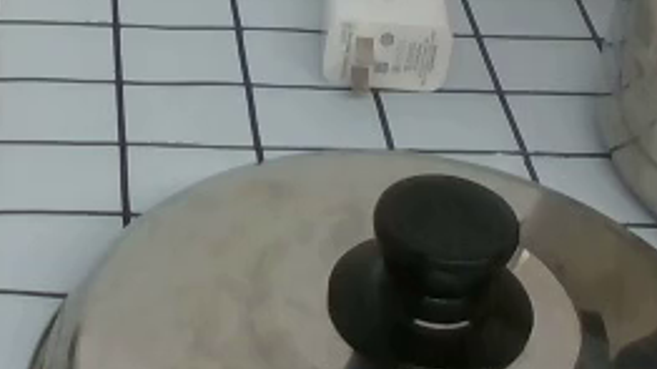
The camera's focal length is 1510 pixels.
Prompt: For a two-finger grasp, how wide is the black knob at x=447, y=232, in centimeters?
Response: ~3.5 centimeters.

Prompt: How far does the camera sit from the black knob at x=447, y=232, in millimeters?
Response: ~374 millimeters.

